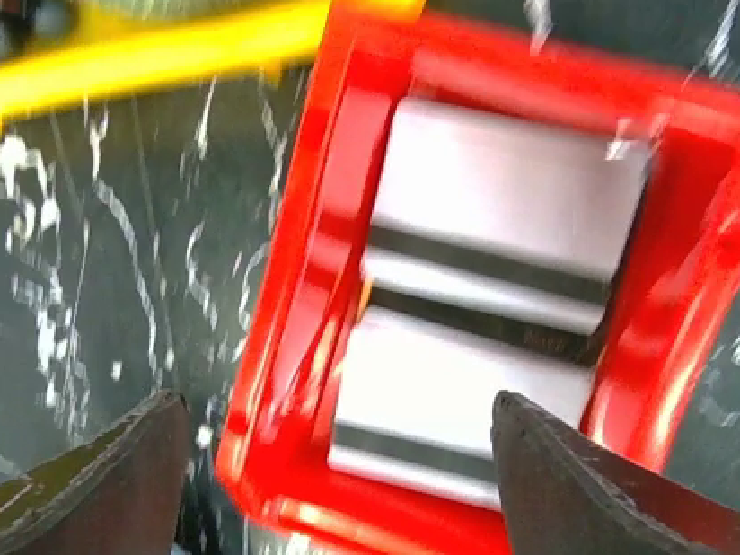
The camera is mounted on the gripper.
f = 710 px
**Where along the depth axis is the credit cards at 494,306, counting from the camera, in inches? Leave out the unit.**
10

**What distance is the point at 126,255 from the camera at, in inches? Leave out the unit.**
12

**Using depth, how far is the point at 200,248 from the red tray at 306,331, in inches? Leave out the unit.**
3

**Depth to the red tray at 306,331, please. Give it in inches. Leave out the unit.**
9

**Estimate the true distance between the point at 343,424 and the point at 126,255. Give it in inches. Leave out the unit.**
5

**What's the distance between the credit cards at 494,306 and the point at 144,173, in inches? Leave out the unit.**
6

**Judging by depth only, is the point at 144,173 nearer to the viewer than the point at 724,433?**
Nope

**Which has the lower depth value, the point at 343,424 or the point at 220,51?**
point at 220,51

